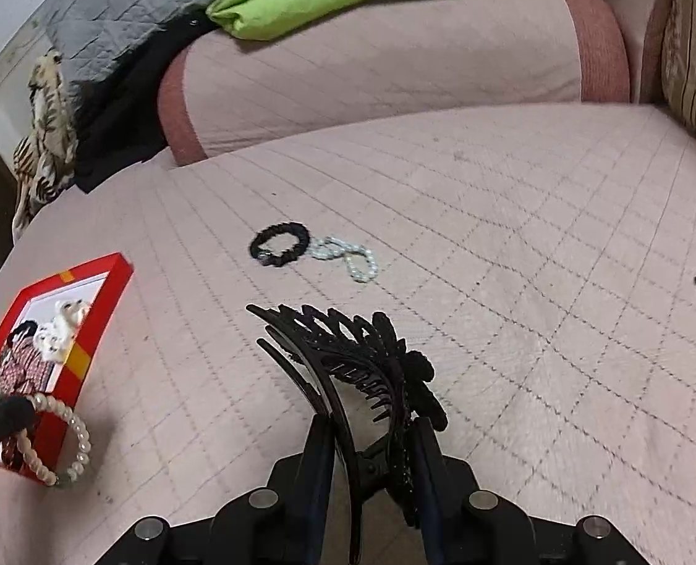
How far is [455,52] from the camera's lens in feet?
1.501

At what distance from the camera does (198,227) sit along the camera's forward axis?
0.420m

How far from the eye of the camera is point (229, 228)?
39.5 centimetres

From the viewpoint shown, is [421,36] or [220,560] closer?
[220,560]

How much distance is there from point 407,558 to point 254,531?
0.432 ft

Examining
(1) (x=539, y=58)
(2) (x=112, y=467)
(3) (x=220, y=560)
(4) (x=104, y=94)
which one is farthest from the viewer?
(4) (x=104, y=94)

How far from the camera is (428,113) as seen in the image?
0.490 metres

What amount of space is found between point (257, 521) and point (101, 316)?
1.205 ft

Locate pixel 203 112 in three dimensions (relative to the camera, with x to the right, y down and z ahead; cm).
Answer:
(-24.6, -29.7, 57.2)

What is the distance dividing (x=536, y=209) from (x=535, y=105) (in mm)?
277

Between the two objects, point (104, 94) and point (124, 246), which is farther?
point (104, 94)

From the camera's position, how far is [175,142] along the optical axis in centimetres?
62.1

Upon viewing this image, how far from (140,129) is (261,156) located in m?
0.367

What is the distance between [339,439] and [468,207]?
261mm

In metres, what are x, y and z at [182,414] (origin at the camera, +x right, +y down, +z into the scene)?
(-0.122, 0.092, 0.247)

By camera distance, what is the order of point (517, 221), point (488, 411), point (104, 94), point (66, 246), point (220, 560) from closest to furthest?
point (220, 560), point (488, 411), point (517, 221), point (66, 246), point (104, 94)

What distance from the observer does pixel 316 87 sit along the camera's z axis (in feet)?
1.725

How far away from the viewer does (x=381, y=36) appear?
46.8 cm

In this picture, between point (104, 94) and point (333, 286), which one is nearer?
point (333, 286)

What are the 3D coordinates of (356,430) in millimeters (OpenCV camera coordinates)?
(4, 85, 207)

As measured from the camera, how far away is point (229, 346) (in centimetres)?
28.2

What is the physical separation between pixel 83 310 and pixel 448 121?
0.482 m

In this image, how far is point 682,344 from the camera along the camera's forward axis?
0.567 feet
